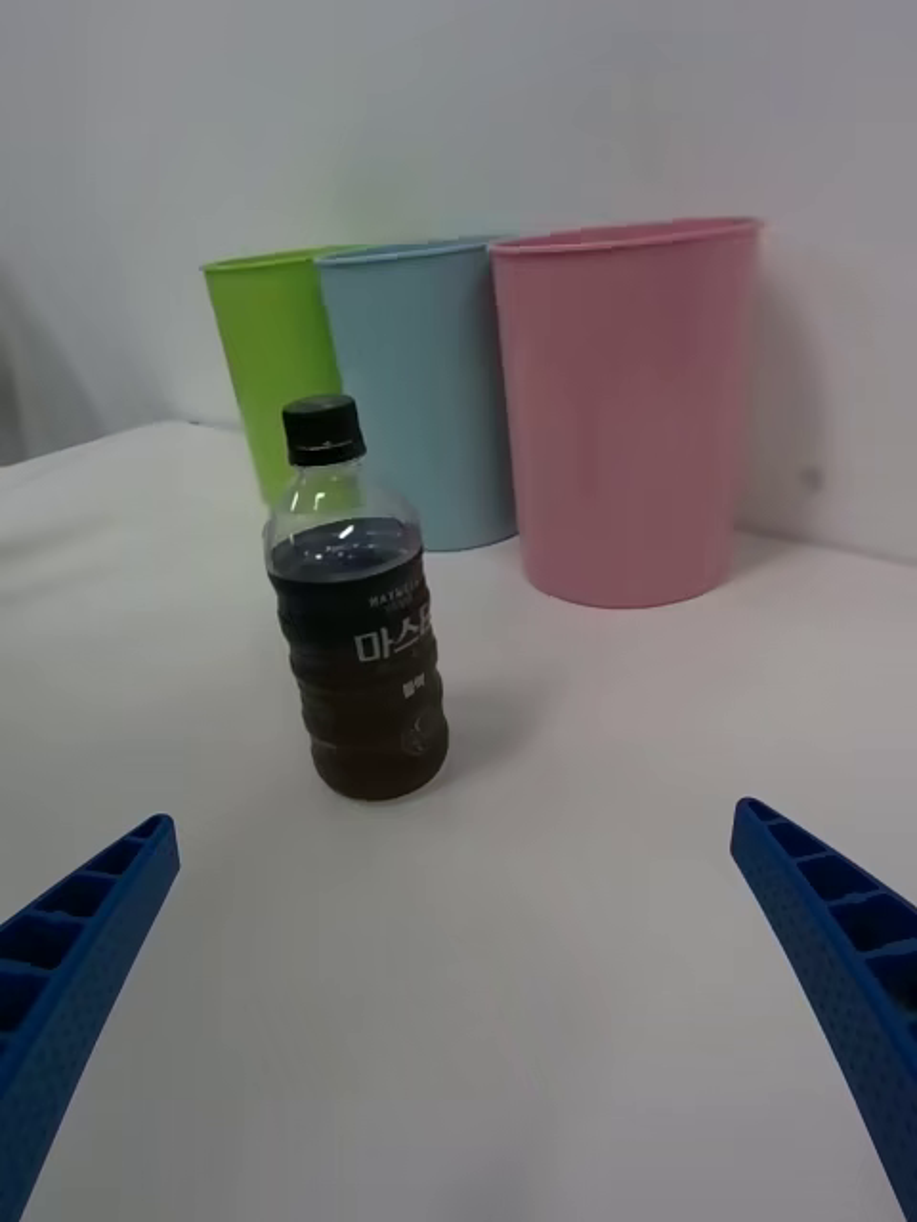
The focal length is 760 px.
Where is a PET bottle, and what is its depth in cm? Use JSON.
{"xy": [360, 613], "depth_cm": 30.5}
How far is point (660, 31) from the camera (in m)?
0.475
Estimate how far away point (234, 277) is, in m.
0.607
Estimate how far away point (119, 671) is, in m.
0.492
